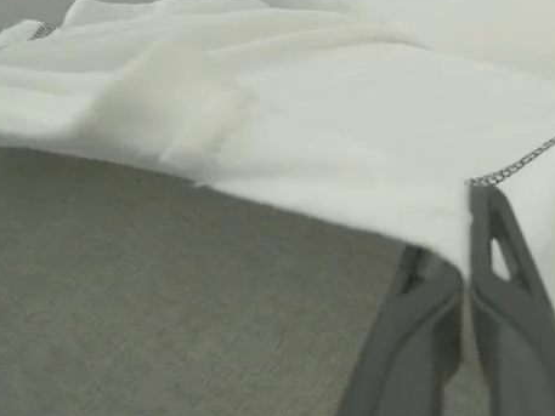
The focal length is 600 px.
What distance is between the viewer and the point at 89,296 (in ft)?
0.860

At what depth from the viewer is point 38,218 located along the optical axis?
305 millimetres

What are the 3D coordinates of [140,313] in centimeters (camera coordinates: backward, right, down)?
(-24.9, -4.7, 3.7)

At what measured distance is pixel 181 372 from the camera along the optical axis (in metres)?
0.224

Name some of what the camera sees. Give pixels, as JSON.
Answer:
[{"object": "garment", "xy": [327, 115]}]

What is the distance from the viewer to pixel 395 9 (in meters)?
0.502

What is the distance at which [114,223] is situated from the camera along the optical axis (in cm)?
29.1

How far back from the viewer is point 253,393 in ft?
0.691

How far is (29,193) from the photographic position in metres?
0.321

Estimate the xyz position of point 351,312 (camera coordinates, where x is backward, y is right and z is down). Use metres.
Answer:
(-0.225, 0.027, 0.038)

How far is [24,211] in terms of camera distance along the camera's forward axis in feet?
1.021
